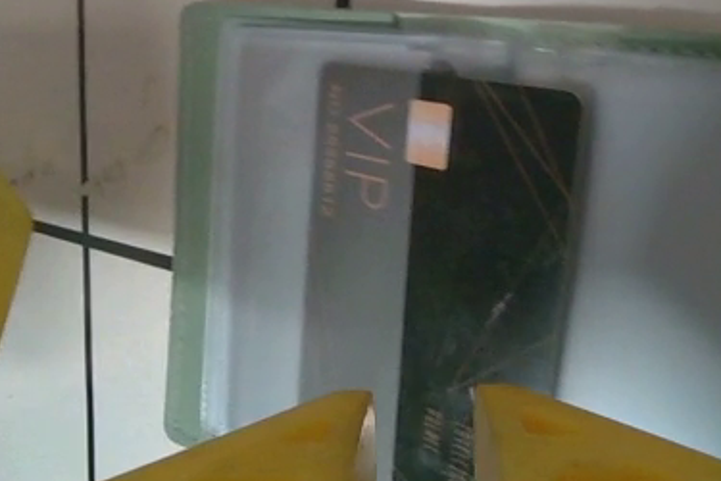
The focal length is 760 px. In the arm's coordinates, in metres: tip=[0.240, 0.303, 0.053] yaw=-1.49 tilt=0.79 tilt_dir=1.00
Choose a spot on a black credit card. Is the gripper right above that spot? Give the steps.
Black credit card: at (466, 256)
Going straight down, the gripper lands at: (555, 363)
Error right in the picture ≈ -0.016 m
Error up in the picture ≈ 0.016 m
Picture right, in the arm's axes = (cos(yaw), sin(yaw)) = (cos(-1.49), sin(-1.49)) = (0.081, -0.997)
Picture up, in the arm's axes = (-sin(yaw), cos(yaw)) = (0.997, 0.081)
Move = error right × picture right + error up × picture up = -0.016 × (0.081, -0.997) + 0.016 × (0.997, 0.081) = (0.015, 0.017) m
New position = tip + move = (0.240, 0.303) + (0.015, 0.017) = (0.255, 0.320) m
Distance to move = √(0.015² + 0.017²) = 0.023 m
Lined up (within 0.02 m)? 0.023 ≥ 0.02, so no
